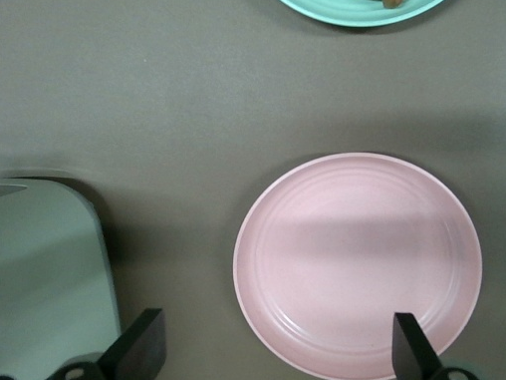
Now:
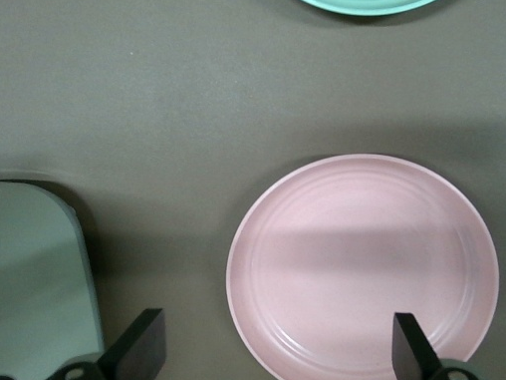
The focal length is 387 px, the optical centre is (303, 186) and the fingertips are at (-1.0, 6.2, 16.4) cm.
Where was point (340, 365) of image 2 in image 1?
[337, 346]
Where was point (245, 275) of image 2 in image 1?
[250, 263]
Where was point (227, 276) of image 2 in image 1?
[234, 265]
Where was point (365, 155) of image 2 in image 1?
[359, 153]
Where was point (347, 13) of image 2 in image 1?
[341, 24]
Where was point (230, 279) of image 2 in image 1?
[237, 267]
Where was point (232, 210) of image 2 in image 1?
[238, 205]
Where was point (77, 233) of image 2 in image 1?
[96, 225]
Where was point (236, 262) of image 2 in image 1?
[242, 252]
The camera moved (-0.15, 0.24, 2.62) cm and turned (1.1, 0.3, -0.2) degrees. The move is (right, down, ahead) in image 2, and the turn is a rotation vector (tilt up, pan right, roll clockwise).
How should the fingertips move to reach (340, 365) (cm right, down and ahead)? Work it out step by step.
In image 1: (337, 346)
Lens distortion: small, but the shift is too small to rely on once the turn is undone
Depth by eye ≈ 31.4 cm
Right of the camera = (x - centre x) × depth / focal length = (340 - 303) × 31.4 / 387 = 3.0 cm
Down from the camera = (y - centre y) × depth / focal length = (365 - 186) × 31.4 / 387 = 14.5 cm
Offset = (right, down, depth) - fingertips = (3.0, 14.5, 31.4) - (-1.0, 6.2, 16.4) = (4.0, 8.3, 15.0) cm
Between the fingers? no
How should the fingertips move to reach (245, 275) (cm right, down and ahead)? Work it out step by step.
In image 1: (250, 263)
Lens distortion: small
Without the rotation = (250, 263) rotated by (-1.1, -0.3, 0.2) degrees = (247, 271)
Shift in y = 271 - 275 = -4 px, too small to triangulate
Depth by eye ≈ 29.8 cm
Right of the camera = (x - centre x) × depth / focal length = (245 - 303) × 29.8 / 387 = -4.5 cm
Down from the camera = (y - centre y) × depth / focal length = (275 - 186) × 29.8 / 387 = 6.9 cm
Offset = (right, down, depth) - fingertips = (-4.5, 6.9, 29.8) - (-1.0, 6.2, 16.4) = (-3.5, 0.7, 13.4) cm
Between the fingers? no
